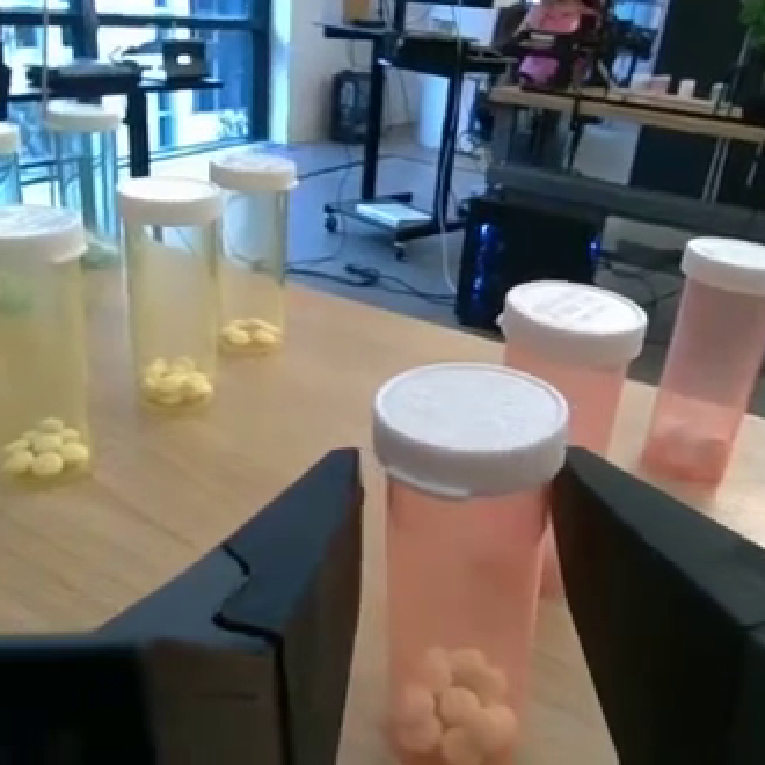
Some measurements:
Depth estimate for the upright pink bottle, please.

9.9 cm

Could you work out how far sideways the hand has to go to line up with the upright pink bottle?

0.1 cm to the left

